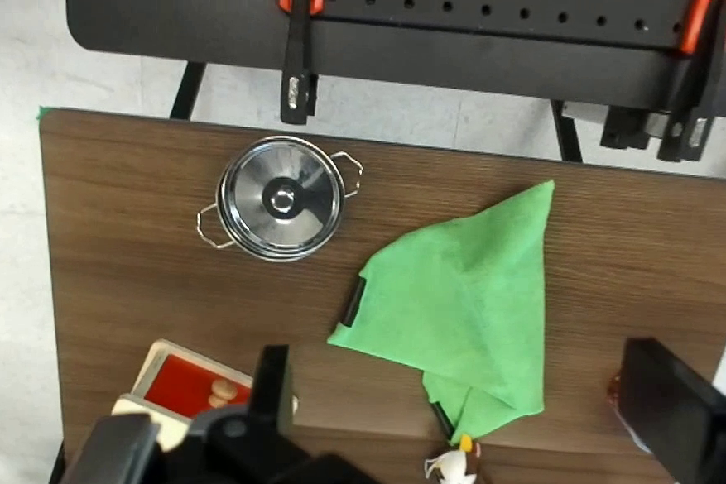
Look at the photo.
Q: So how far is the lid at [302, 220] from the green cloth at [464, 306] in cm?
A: About 15.3 cm.
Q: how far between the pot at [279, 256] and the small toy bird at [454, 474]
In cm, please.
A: About 26.8 cm.
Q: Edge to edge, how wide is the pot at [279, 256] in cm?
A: About 9.4 cm.
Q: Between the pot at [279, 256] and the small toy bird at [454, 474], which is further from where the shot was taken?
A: The small toy bird.
